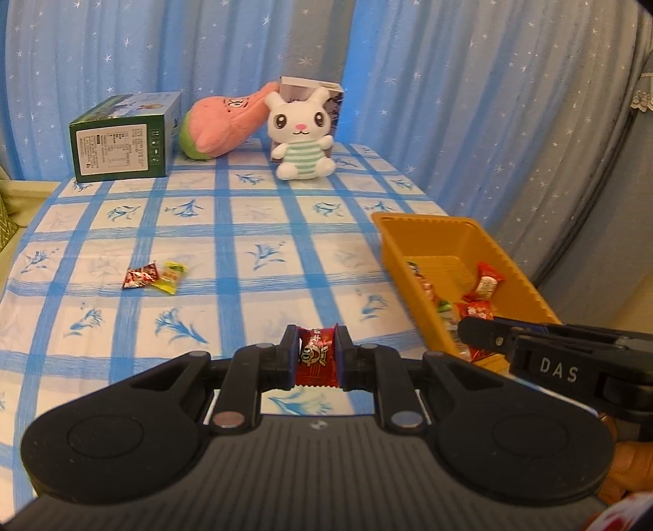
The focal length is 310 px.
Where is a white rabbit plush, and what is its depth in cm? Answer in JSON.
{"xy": [301, 134], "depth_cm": 55.1}
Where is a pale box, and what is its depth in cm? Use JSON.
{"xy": [312, 88], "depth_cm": 56.2}
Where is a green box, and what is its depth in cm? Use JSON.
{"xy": [121, 139], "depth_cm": 45.4}
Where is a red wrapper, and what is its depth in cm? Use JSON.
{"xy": [139, 277], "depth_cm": 32.7}
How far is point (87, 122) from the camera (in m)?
0.40
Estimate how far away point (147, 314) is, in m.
0.31
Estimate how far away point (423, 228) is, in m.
0.47
